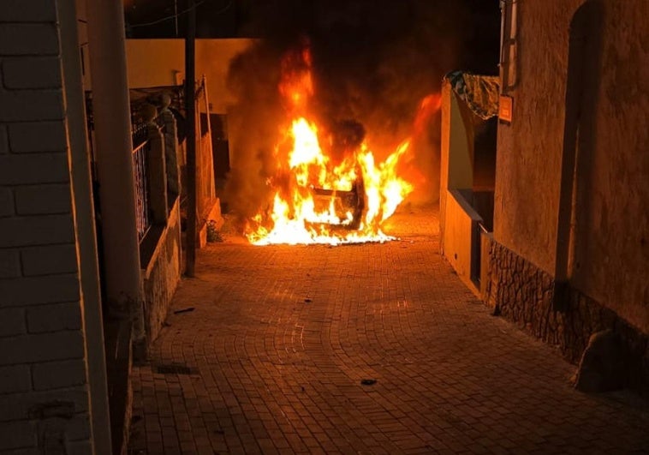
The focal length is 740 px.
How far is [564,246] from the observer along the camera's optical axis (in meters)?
7.61

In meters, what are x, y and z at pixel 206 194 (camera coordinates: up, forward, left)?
(0.81, 18.33, 2.93)

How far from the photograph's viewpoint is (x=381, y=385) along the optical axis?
7.38 metres

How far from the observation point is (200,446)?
542 centimetres

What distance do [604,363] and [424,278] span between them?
226 inches

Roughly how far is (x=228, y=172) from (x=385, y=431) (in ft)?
51.7

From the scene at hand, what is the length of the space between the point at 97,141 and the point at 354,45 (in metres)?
15.4

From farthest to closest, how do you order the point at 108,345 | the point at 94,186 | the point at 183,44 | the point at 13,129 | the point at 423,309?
1. the point at 183,44
2. the point at 423,309
3. the point at 94,186
4. the point at 108,345
5. the point at 13,129

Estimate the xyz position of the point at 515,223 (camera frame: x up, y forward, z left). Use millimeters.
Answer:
(54, 9375, -2423)

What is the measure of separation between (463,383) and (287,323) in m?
2.98

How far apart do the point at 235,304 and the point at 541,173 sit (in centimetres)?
461

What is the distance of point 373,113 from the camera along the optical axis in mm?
21422

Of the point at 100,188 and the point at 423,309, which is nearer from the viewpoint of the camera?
the point at 100,188

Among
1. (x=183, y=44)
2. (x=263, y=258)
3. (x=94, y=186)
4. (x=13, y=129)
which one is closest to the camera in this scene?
(x=13, y=129)

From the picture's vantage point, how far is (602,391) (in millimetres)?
6727

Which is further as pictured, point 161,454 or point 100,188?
point 100,188

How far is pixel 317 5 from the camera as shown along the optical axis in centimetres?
2133

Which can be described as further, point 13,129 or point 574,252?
point 574,252

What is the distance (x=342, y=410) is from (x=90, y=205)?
3.82 meters

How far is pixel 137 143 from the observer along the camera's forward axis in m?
9.17

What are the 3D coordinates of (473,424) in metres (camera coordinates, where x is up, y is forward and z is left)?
(-1.68, 6.27, -1.27)

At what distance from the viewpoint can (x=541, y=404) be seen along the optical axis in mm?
6645

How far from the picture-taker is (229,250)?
15.1 meters
